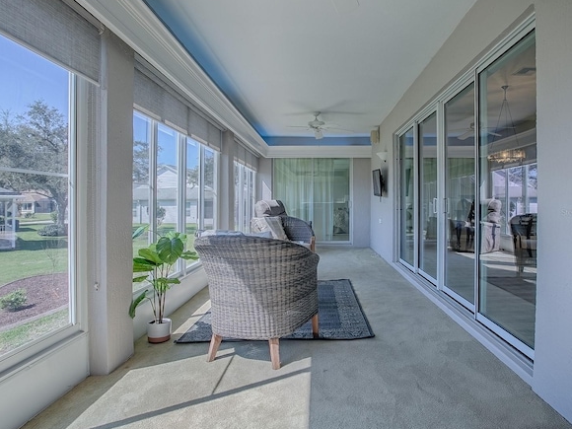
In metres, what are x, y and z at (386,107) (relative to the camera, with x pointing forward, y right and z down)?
(5.35, 1.65, -1.76)

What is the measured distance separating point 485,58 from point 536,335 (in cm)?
199

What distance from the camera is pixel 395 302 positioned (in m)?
3.47

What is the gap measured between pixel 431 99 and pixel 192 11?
2593 millimetres

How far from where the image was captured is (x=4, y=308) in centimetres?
155

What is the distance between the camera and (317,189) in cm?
805

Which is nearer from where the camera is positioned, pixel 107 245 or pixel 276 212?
pixel 107 245

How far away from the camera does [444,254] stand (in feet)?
11.1

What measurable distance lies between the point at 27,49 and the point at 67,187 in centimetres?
74

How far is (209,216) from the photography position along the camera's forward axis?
15.0 ft

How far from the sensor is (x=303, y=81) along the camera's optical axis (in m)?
4.20

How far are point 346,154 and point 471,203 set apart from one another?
509 centimetres

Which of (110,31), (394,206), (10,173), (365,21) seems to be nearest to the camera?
(10,173)

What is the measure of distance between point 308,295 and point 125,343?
4.26ft

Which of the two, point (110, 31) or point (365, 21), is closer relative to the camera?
point (110, 31)

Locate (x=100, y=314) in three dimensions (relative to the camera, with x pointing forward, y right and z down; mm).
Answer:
(2031, -1169, 625)

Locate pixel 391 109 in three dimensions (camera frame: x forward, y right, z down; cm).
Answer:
(544, 176, -176)

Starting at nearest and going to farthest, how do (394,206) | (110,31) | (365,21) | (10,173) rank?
(10,173), (110,31), (365,21), (394,206)

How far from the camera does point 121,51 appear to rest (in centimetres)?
217

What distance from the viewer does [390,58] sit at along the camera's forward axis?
354 cm

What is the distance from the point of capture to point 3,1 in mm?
1388

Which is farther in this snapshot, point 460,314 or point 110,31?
point 460,314

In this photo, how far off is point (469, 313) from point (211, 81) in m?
3.37
